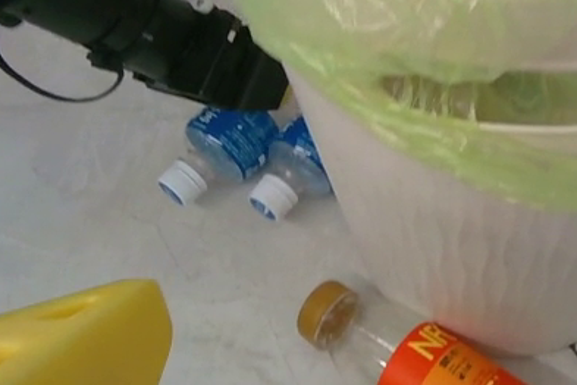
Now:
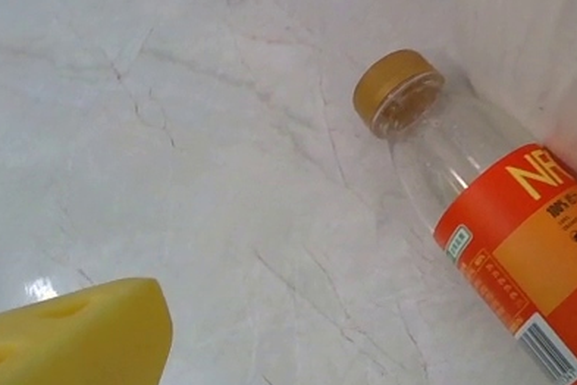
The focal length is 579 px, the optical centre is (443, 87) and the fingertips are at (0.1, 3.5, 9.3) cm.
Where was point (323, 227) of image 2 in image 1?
out of view
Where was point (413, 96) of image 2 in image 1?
[339, 313]
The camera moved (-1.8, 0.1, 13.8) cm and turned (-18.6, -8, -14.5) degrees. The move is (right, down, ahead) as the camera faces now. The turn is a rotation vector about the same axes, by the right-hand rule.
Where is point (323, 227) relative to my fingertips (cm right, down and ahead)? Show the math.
Match in image 1: out of view, so can't triangulate
Estimated depth ≈ 26.2 cm
Right of the camera = (x − centre x) × depth / focal length = (323 − 443) × 26.2 / 579 = -5.4 cm
Down from the camera = (y − centre y) × depth / focal length = (227 − 87) × 26.2 / 579 = 6.3 cm
Offset = (right, down, depth) − fingertips = (-5.4, 6.3, 26.2) − (0.1, 3.5, 9.3) = (-5.5, 2.8, 16.9) cm
If I closed now, would that point be between the fingertips? no
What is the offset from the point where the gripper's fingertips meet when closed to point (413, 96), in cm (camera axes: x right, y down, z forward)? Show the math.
Match in image 1: (339, 313)
Lens distortion: small, but the shift is too small to rely on once the turn is undone
Estimated depth ≈ 25.7 cm
Right of the camera = (x − centre x) × depth / focal length = (413 − 443) × 25.7 / 579 = -1.3 cm
Down from the camera = (y − centre y) × depth / focal length = (96 − 87) × 25.7 / 579 = 0.4 cm
Offset = (right, down, depth) − fingertips = (-1.3, 0.4, 25.7) − (0.1, 3.5, 9.3) = (-1.4, -3.1, 16.4) cm
If I closed now, would that point be between the fingertips? no
